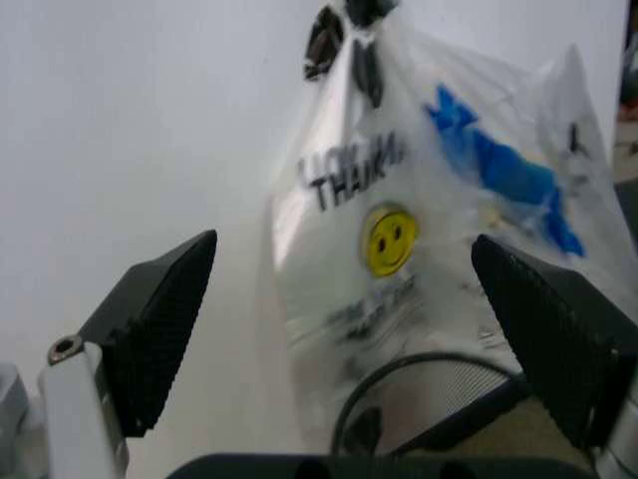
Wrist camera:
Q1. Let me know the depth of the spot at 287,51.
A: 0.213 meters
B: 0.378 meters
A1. B

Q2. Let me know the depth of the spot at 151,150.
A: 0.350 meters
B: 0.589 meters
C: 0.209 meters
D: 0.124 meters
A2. A

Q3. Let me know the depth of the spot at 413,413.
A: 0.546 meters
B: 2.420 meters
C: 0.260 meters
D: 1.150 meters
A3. A

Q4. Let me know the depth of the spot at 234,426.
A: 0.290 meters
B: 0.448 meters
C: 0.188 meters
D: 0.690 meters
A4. B

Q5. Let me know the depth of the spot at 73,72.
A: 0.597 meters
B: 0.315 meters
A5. B

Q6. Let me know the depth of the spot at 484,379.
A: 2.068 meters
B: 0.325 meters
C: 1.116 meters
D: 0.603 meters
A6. D

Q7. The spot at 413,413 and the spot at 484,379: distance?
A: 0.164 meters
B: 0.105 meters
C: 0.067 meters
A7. A

